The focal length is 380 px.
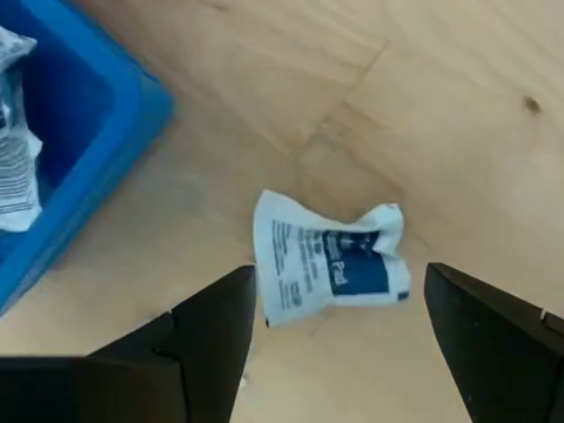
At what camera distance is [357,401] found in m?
0.144

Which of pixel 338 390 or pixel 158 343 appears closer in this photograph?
pixel 158 343

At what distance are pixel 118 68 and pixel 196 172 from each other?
2.49 inches

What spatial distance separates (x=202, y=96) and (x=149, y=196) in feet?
0.129

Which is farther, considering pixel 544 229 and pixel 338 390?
pixel 338 390

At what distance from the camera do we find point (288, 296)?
0.127m

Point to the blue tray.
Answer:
[101,129]

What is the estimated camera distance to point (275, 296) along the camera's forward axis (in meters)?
0.129

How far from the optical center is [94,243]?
0.142 m

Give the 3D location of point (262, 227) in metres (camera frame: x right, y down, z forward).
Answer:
(-0.006, 0.005, 0.131)

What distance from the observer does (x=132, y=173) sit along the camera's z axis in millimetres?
134

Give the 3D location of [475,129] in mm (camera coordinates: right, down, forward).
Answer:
(60, -25, 114)

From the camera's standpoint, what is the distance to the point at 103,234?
0.141 meters

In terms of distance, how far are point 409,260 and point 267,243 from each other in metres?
0.049

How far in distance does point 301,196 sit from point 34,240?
0.246 ft

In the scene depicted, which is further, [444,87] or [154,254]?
[154,254]

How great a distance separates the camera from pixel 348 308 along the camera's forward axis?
0.135 m

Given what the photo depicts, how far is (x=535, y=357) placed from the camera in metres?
0.060
